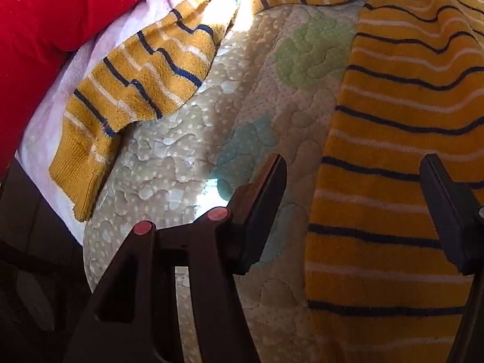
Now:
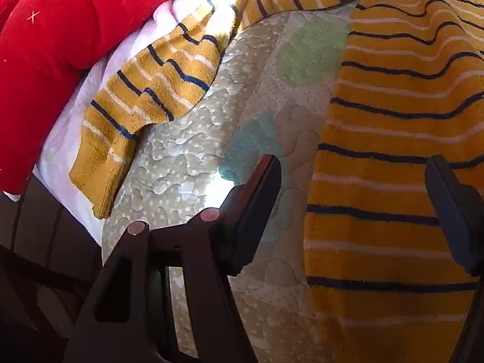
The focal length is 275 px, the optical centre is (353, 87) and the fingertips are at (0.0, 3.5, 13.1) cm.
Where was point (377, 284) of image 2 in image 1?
[381, 310]
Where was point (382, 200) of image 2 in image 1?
[388, 221]
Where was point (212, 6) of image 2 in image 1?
out of view
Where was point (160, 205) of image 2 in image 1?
[146, 213]
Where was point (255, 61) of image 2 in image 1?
[253, 57]
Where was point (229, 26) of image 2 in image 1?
[227, 17]
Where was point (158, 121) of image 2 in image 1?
[145, 118]
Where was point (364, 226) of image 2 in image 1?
[370, 250]
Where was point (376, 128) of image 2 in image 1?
[383, 141]
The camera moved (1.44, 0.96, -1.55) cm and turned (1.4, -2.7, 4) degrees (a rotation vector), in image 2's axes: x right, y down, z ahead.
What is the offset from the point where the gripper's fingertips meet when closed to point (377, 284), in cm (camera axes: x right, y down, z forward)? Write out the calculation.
Same point in image 1: (381, 310)
Lens distortion: too large to triangulate
Estimated depth ≈ 11.4 cm
Right of the camera ≈ 1.2 cm
Down from the camera ≈ 10.1 cm
From the fingertips = (right, down, depth) − fingertips = (1.2, 10.1, 11.4) − (0.0, 3.5, 13.1) = (1.2, 6.6, -1.7) cm
Between the fingers? no
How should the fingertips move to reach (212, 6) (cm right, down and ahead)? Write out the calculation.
Same point in image 1: out of view, so can't triangulate
Estimated depth ≈ 25.6 cm
Right of the camera ≈ -15.0 cm
Down from the camera ≈ -8.6 cm
From the fingertips = (right, down, depth) − fingertips = (-15.0, -8.6, 25.6) − (0.0, 3.5, 13.1) = (-15.0, -12.1, 12.5) cm
Between the fingers? no
